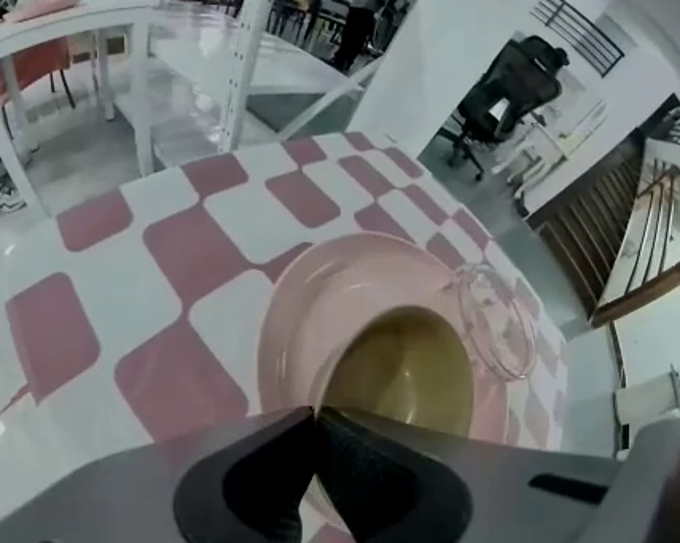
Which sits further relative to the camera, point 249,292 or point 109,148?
point 109,148

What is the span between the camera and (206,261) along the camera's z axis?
6.98 inches

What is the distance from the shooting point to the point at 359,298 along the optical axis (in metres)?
0.219

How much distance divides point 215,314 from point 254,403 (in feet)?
0.231

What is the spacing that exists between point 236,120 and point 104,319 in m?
0.531

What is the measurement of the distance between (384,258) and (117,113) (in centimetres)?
185.7

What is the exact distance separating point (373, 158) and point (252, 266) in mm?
309

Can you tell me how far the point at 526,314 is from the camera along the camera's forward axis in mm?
380

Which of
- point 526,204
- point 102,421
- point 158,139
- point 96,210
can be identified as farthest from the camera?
point 526,204

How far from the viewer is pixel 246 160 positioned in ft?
0.853

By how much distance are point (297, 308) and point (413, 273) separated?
13.8cm

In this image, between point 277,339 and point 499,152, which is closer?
point 277,339

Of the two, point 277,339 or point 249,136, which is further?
point 249,136

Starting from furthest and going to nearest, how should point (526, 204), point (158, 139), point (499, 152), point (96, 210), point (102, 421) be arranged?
point (499, 152), point (526, 204), point (158, 139), point (96, 210), point (102, 421)

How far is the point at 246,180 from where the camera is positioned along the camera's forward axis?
0.243 m

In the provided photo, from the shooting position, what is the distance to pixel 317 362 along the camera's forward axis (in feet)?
0.563

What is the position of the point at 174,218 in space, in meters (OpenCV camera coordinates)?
(-0.145, -0.049, 0.182)

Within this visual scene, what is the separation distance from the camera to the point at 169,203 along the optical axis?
187 millimetres

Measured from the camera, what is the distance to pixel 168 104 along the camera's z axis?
3.244ft

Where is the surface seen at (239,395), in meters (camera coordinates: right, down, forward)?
(-0.066, 0.084, 0.140)

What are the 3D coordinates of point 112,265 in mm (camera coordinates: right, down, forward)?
(-173, -9, 137)

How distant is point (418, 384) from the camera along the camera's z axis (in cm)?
14.8

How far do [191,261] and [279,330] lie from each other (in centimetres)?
9.4
